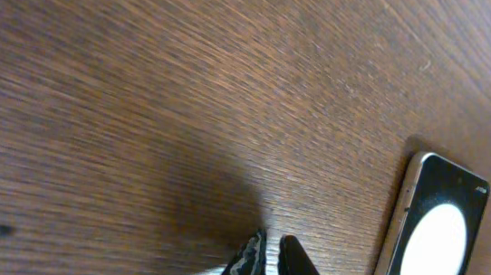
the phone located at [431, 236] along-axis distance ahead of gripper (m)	0.039
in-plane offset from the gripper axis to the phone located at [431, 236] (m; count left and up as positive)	(-0.077, -0.031)
